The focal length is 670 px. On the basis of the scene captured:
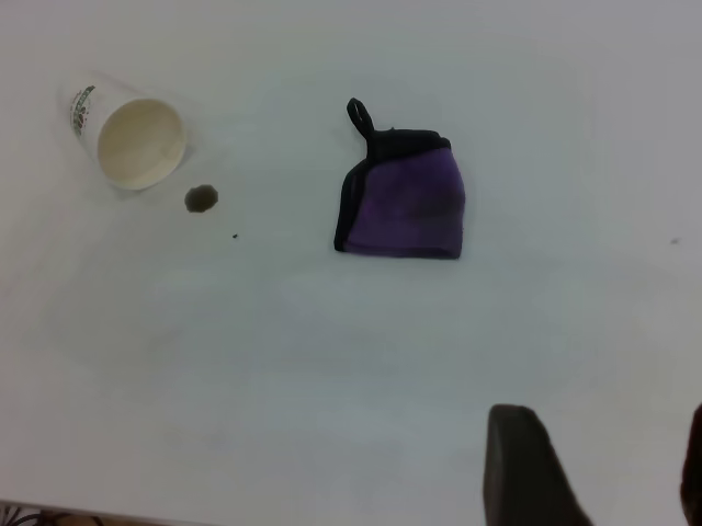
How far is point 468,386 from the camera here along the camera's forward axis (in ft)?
1.627

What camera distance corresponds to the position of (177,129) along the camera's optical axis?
647mm

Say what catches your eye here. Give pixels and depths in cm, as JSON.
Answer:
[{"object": "rag", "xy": [406, 203], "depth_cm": 56.9}, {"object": "stain", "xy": [201, 198], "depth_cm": 61.6}, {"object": "cup", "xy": [132, 137], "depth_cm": 63.7}]

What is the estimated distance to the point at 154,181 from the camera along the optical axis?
2.071 feet

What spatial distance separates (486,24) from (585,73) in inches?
4.68

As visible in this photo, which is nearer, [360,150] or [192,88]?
[360,150]

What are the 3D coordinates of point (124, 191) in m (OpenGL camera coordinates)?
(-0.207, 0.073, -0.631)

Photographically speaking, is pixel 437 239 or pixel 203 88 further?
pixel 203 88

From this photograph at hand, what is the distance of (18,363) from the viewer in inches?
21.40

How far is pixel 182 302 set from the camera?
21.98 inches

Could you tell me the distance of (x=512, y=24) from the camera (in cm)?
69.8

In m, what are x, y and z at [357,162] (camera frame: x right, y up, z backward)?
(0.011, 0.099, -0.621)

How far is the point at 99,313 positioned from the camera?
561mm

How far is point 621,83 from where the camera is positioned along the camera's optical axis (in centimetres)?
63.9

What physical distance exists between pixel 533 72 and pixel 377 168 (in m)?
0.200

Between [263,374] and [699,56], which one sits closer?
[263,374]

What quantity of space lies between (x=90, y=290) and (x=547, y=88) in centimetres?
46.1

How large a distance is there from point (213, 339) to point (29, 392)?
5.83 inches
